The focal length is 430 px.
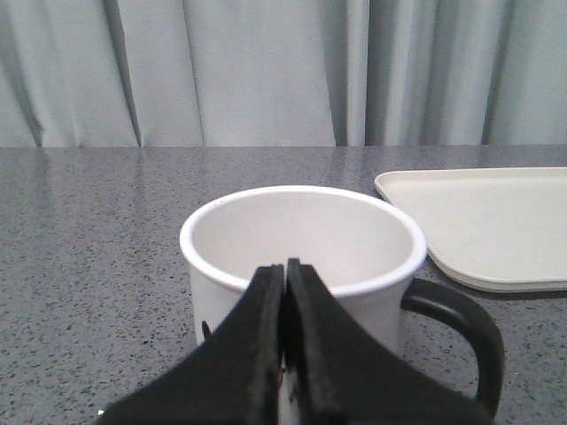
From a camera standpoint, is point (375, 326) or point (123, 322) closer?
point (375, 326)

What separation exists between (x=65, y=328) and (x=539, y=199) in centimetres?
42.0

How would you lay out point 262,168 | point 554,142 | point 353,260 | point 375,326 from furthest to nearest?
point 554,142 → point 262,168 → point 353,260 → point 375,326

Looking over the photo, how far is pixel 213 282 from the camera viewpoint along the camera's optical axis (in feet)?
0.461

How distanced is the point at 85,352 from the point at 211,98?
43.2 cm

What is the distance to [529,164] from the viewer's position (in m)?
0.542

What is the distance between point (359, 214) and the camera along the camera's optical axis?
20.5 centimetres

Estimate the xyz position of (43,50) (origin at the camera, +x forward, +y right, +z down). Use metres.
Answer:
(0.569, -0.312, -0.184)

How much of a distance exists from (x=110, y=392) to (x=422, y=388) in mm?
190

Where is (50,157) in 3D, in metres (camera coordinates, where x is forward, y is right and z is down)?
(0.573, -0.305, -0.047)

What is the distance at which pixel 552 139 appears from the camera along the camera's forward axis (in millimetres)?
650

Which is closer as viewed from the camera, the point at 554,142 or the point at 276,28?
the point at 276,28

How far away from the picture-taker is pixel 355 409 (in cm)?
5.6

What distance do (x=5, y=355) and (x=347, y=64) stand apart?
20.36 inches

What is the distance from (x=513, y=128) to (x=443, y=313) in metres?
0.612

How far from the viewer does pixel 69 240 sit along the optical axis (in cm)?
35.4

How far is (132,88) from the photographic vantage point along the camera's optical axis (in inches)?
23.11

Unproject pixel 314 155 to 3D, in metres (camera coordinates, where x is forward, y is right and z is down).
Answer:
(0.584, 0.041, -0.051)

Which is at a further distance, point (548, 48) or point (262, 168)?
point (548, 48)

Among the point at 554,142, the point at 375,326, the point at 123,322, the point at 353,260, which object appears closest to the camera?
the point at 375,326

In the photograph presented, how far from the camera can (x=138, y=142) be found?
623 mm

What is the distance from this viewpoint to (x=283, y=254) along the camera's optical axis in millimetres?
225

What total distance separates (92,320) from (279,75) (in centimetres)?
42.4
